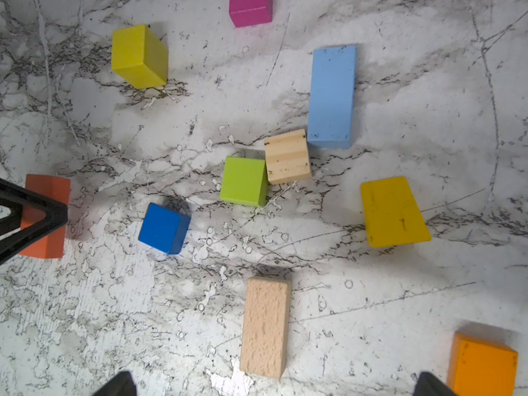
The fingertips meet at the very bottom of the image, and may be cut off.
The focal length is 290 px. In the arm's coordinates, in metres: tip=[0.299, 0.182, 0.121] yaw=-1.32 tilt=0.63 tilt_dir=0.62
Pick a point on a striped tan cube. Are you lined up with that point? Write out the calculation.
Striped tan cube: pixel (287, 156)
Spot straight below the gripper: (313, 322)
Gap right in the picture ≈ -0.014 m
Gap up in the picture ≈ 0.107 m
Picture right, in the arm's axes = (cos(yaw), sin(yaw)) = (cos(-1.32), sin(-1.32)) = (0.248, -0.969)
Picture up, in the arm's axes = (-sin(yaw), cos(yaw)) = (0.969, 0.248)
Move = gap right × picture right + gap up × picture up = -0.014 × (0.248, -0.969) + 0.107 × (0.969, 0.248) = (0.100, 0.040) m
Goal = tip + move = (0.299, 0.182) + (0.100, 0.040) = (0.399, 0.222) m
Distance to move = √(0.100² + 0.040²) = 0.108 m
Lined up (within 0.02 m)? 0.108 ≥ 0.02, so no
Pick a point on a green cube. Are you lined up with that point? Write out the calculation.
Green cube: pixel (244, 181)
Spot straight below the gripper: (313, 322)
Gap right in the picture ≈ -0.045 m
Gap up in the picture ≈ 0.092 m
Picture right, in the arm's axes = (cos(yaw), sin(yaw)) = (cos(-1.32), sin(-1.32)) = (0.248, -0.969)
Picture up, in the arm's axes = (-sin(yaw), cos(yaw)) = (0.969, 0.248)
Move = gap right × picture right + gap up × picture up = -0.045 × (0.248, -0.969) + 0.092 × (0.969, 0.248) = (0.078, 0.066) m
Goal = tip + move = (0.299, 0.182) + (0.078, 0.066) = (0.377, 0.248) m
Distance to move = √(0.078² + 0.066²) = 0.102 m
Lined up (within 0.02 m)? 0.102 ≥ 0.02, so no
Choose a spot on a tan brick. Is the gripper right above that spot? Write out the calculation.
Tan brick: pixel (265, 328)
Spot straight below the gripper: (313, 322)
Gap right in the picture ≈ -0.030 m
Gap up in the picture ≈ -0.002 m
Picture right, in the arm's axes = (cos(yaw), sin(yaw)) = (cos(-1.32), sin(-1.32)) = (0.248, -0.969)
Picture up, in the arm's axes = (-sin(yaw), cos(yaw)) = (0.969, 0.248)
Move = gap right × picture right + gap up × picture up = -0.030 × (0.248, -0.969) + (-0.002) × (0.969, 0.248) = (-0.009, 0.029) m
Goal = tip + move = (0.299, 0.182) + (-0.009, 0.029) = (0.290, 0.211) m
Distance to move = √((-0.009)² + 0.029²) = 0.030 m
Lined up (within 0.02 m)? 0.030 ≥ 0.02, so no
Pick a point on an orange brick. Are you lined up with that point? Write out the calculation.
Orange brick: pixel (484, 379)
Spot straight below the gripper: (313, 322)
Gap right in the picture ≈ 0.096 m
Gap up in the picture ≈ -0.023 m
Picture right, in the arm's axes = (cos(yaw), sin(yaw)) = (cos(-1.32), sin(-1.32)) = (0.248, -0.969)
Picture up, in the arm's axes = (-sin(yaw), cos(yaw)) = (0.969, 0.248)
Move = gap right × picture right + gap up × picture up = 0.096 × (0.248, -0.969) + (-0.023) × (0.969, 0.248) = (0.002, -0.099) m
Goal = tip + move = (0.299, 0.182) + (0.002, -0.099) = (0.301, 0.083) m
Distance to move = √(0.002² + (-0.099)²) = 0.099 m
Lined up (within 0.02 m)? 0.099 ≥ 0.02, so no
